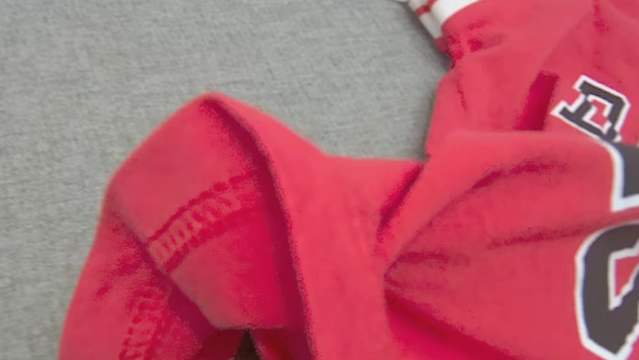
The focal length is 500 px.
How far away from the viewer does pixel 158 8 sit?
0.181 m

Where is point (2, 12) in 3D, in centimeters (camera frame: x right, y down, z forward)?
(-10.5, -5.5, 16.4)

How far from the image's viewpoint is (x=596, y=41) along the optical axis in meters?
0.216

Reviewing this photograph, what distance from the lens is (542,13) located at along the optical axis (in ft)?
0.662

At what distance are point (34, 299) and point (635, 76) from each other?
0.238m

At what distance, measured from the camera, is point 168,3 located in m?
0.184

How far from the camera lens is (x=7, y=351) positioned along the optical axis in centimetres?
11.0

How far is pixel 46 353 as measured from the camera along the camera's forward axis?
112 mm

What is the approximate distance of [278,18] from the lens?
193 mm

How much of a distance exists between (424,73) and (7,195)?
146mm

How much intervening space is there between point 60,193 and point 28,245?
0.053 ft

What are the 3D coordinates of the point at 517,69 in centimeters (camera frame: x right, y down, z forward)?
(7.1, -4.0, 18.1)

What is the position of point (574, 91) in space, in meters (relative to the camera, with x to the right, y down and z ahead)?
(0.100, -0.034, 0.196)

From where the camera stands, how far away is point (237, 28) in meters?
0.184

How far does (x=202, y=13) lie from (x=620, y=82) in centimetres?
17.3

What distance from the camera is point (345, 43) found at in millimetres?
194
